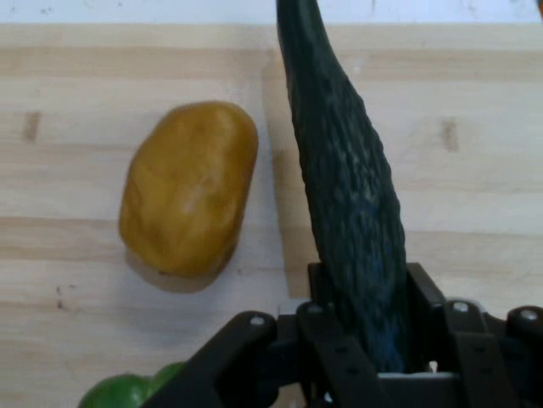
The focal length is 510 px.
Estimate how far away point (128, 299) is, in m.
0.269
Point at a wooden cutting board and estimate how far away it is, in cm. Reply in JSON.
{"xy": [475, 169], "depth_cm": 28.7}
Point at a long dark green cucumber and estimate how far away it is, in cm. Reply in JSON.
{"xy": [348, 186], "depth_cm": 16.6}
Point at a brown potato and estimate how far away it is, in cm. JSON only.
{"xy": [187, 188], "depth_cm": 23.4}
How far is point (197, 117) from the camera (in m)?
0.247
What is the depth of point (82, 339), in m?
0.263
